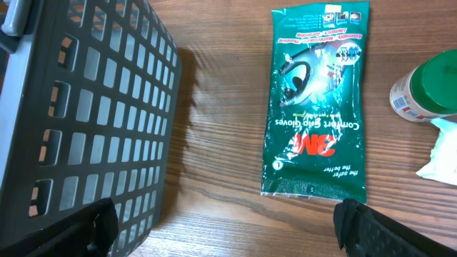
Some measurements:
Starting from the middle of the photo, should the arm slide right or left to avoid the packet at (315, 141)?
left
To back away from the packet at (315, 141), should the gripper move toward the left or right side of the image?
left
